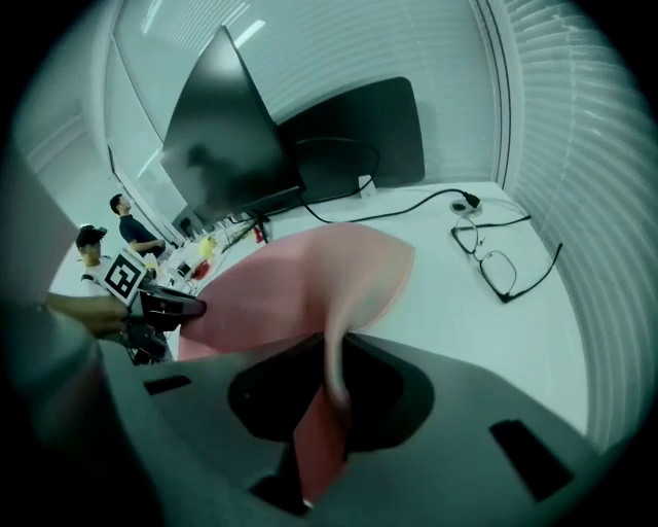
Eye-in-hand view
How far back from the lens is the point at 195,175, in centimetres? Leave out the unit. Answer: 34.4
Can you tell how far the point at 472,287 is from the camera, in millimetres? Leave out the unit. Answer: 159
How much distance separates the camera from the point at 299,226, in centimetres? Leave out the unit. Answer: 45.3
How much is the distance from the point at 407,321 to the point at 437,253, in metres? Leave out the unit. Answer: 0.116
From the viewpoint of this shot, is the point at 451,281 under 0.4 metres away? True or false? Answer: true
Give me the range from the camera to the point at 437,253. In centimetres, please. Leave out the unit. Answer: 21.2
